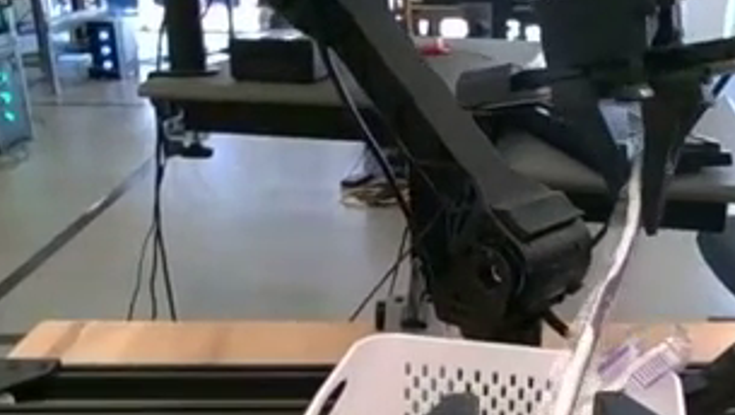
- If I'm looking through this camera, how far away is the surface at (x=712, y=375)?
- 0.50 meters
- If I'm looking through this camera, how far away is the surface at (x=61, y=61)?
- 5.60 meters
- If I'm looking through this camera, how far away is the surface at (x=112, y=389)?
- 0.56 meters
